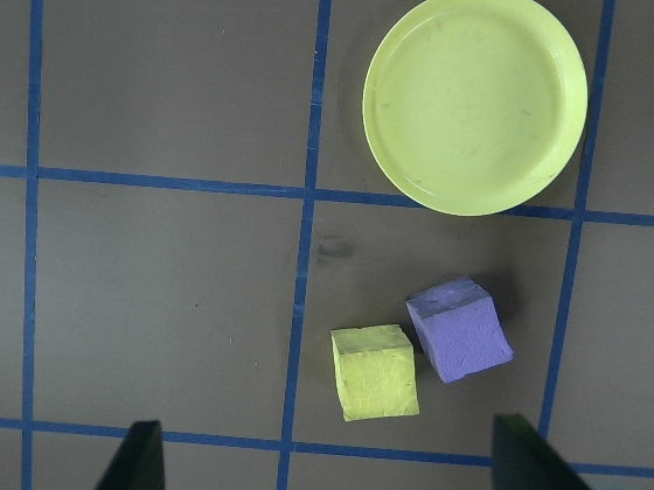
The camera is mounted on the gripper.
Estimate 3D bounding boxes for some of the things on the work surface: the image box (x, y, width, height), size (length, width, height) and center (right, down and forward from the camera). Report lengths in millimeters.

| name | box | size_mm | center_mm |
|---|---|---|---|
| purple cube | [406, 278, 107, 105] | [63, 63, 64] | [105, 67, 470] |
| yellow cube | [332, 324, 87, 97] | [64, 62, 62] | [37, 105, 474] |

